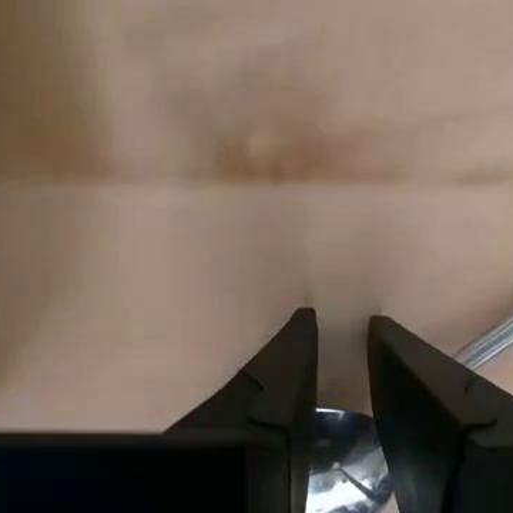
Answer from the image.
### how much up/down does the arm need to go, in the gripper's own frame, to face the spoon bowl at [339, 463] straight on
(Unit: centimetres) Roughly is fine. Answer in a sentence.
In the gripper's frame, the spoon bowl at [339, 463] sits relative to its pointing line, up or down, at 4 cm down.

